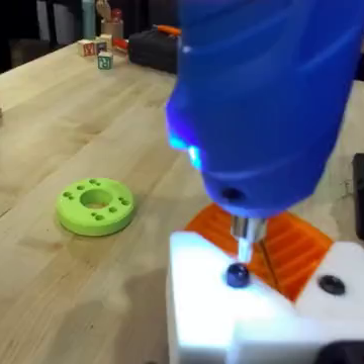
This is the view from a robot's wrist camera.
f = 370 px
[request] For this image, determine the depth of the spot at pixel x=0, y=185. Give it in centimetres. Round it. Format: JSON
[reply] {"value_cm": 45}
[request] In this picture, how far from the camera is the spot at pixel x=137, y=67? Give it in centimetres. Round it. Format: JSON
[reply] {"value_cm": 86}
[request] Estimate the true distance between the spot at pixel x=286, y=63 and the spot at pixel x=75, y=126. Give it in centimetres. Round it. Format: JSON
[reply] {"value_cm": 56}
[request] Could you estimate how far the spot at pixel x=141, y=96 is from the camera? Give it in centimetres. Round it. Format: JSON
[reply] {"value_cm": 72}
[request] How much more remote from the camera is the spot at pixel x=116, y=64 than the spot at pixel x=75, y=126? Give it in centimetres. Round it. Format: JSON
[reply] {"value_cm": 28}
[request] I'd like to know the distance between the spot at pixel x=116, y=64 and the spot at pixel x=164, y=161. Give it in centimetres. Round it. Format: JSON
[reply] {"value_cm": 44}
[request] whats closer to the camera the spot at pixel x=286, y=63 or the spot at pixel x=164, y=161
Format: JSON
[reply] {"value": "spot at pixel x=286, y=63"}
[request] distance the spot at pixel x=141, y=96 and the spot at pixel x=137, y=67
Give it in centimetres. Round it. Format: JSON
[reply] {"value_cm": 18}
